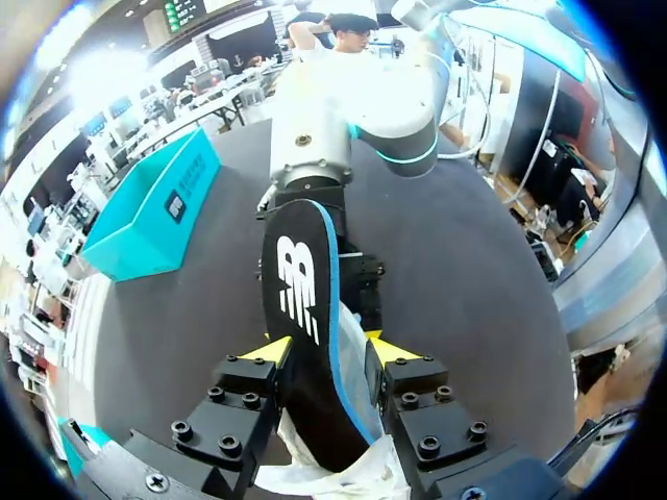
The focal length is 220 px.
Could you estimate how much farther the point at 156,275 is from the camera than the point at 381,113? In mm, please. 155
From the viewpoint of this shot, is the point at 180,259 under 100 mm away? no
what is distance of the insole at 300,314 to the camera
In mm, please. 122
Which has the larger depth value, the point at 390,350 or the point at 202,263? point at 202,263
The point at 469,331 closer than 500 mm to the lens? yes
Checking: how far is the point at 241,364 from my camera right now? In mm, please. 79
